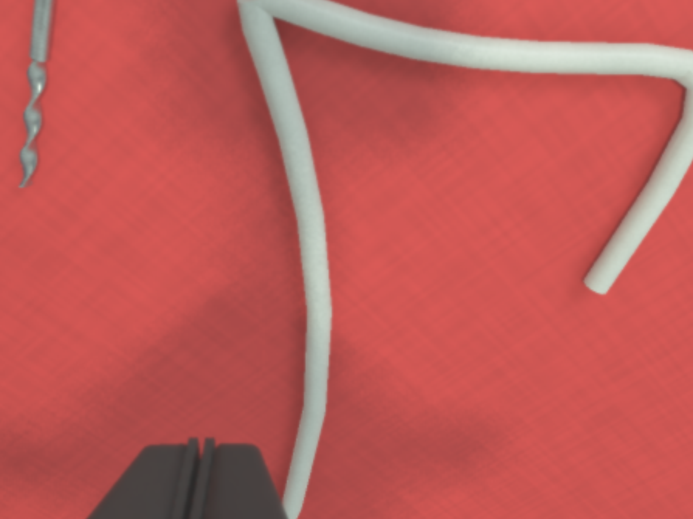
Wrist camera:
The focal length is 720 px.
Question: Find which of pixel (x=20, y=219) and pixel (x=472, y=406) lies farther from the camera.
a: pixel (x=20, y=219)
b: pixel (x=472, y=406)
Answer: b

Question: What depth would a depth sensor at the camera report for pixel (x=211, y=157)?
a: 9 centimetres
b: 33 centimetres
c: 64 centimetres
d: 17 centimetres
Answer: d

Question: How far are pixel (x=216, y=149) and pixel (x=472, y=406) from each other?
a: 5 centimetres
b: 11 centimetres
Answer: b

